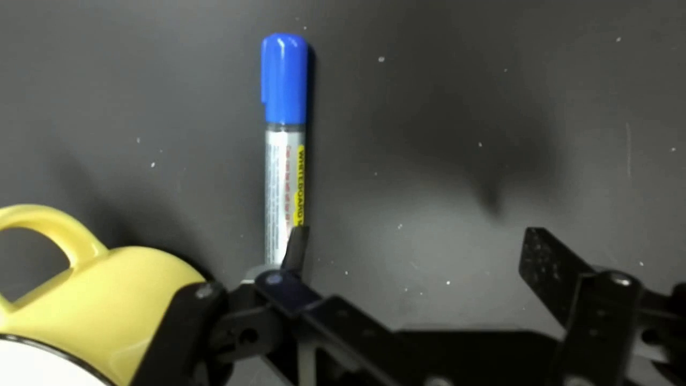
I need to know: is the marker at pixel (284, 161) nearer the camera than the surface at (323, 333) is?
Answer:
No.
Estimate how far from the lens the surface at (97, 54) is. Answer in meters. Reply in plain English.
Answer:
Along the camera's viewing axis, the surface at (97, 54) is 0.181 meters out.
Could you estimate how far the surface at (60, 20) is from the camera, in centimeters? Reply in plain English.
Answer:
The distance between the lens and the surface at (60, 20) is 17.7 centimeters.
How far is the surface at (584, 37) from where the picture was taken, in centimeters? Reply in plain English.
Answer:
Looking through the camera, the surface at (584, 37) is about 16.9 centimeters away.
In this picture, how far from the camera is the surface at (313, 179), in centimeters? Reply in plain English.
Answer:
The surface at (313, 179) lies at roughly 19.2 centimeters from the camera.
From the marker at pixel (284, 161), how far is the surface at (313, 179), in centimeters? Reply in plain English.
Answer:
The segment joining the marker at pixel (284, 161) and the surface at (313, 179) has a length of 2.3 centimeters.
